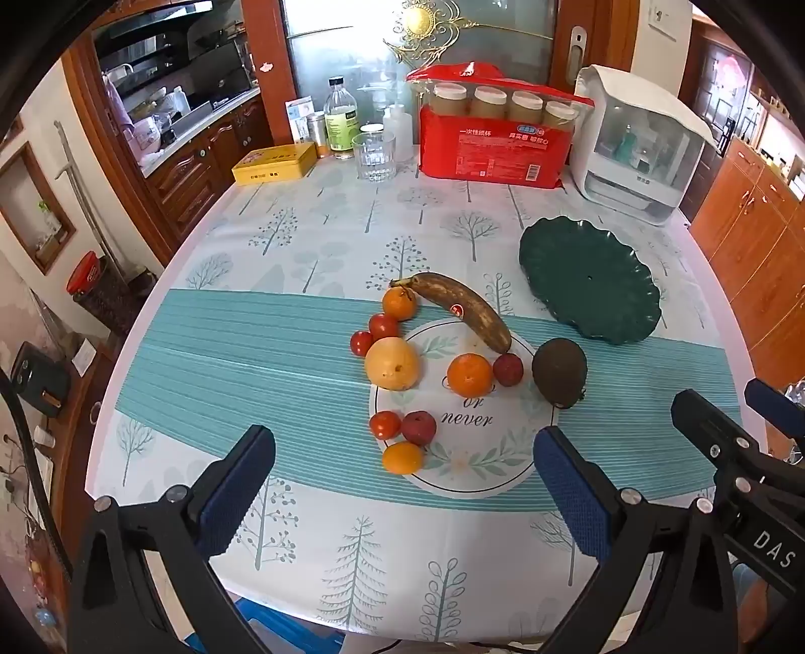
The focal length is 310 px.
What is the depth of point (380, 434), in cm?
28.2
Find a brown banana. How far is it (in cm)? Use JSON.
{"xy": [434, 287], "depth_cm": 35.7}
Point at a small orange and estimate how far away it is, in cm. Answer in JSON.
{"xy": [471, 376], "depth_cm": 29.4}
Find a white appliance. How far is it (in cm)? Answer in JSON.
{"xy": [635, 171], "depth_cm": 39.7}
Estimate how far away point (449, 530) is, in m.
0.248
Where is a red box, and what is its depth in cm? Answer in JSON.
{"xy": [471, 148], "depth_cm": 46.6}
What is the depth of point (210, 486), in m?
0.069
